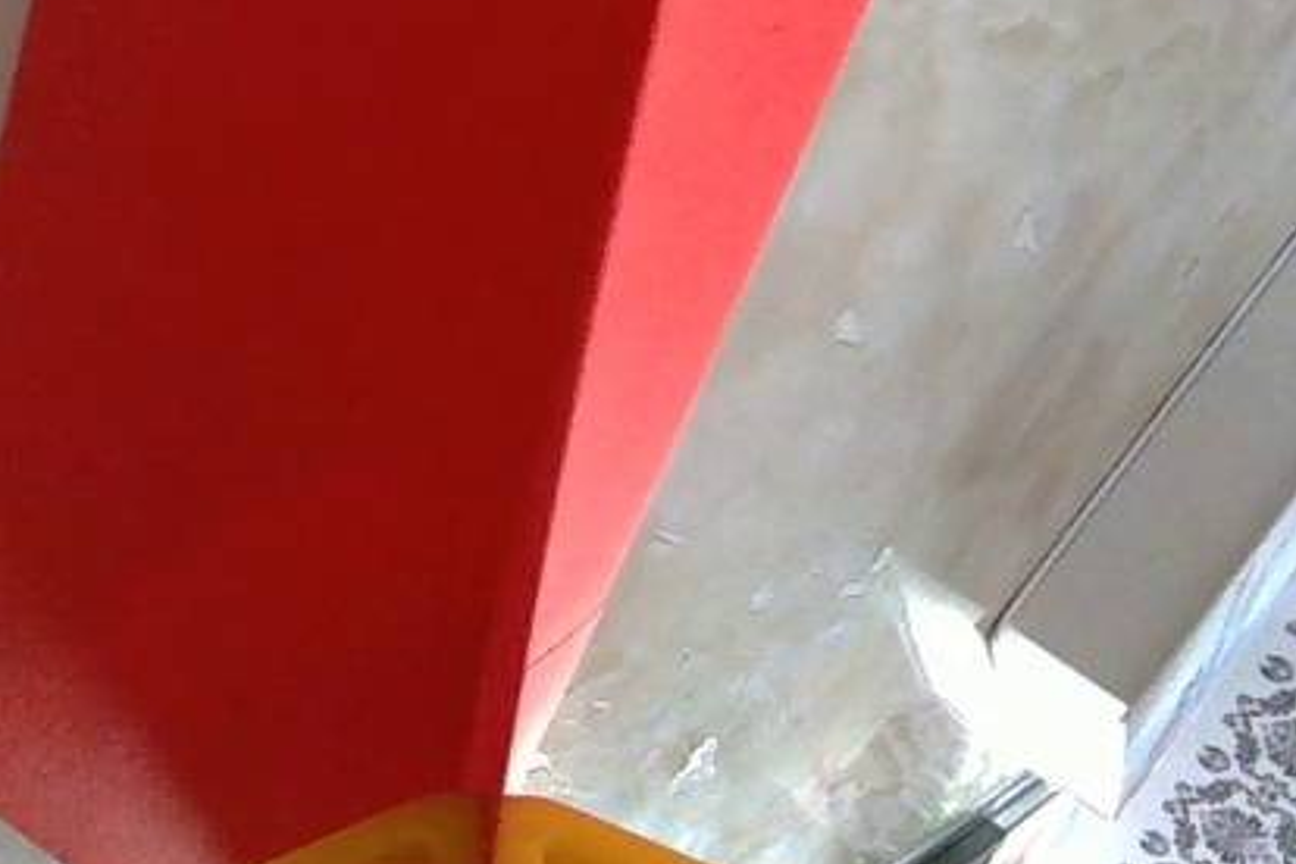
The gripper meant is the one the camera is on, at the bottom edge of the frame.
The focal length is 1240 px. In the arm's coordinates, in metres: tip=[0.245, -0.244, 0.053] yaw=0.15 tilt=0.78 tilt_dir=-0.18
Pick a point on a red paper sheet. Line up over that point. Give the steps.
Red paper sheet: pixel (305, 446)
Going straight down, the gripper lands at: (403, 775)
Offset right in the image ~ 0.001 m
Offset up in the image ~ 0.028 m
Image right, in the arm's axes = (cos(yaw), sin(yaw)) = (cos(0.15), sin(0.15)) = (0.989, 0.149)
Image up, in the arm's axes = (-sin(yaw), cos(yaw)) = (-0.149, 0.989)
Move = offset right * image right + offset up * image up = 0.001 * (0.989, 0.149) + 0.028 * (-0.149, 0.989) = (-0.003, 0.028) m
New position = tip + move = (0.245, -0.244) + (-0.003, 0.028) = (0.242, -0.216) m
Distance to move = sqrt((-0.003)**2 + 0.028**2) = 0.028 m
Lined up before moving (within 0.02 m)? 0.028 >= 0.02, so no
